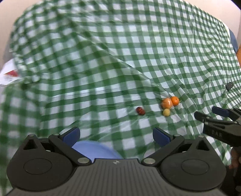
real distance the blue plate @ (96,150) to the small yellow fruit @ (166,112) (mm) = 245
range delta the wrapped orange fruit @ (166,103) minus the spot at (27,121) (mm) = 97
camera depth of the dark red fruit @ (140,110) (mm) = 354
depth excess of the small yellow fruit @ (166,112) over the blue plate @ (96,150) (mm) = 83
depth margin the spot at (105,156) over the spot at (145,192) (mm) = 218
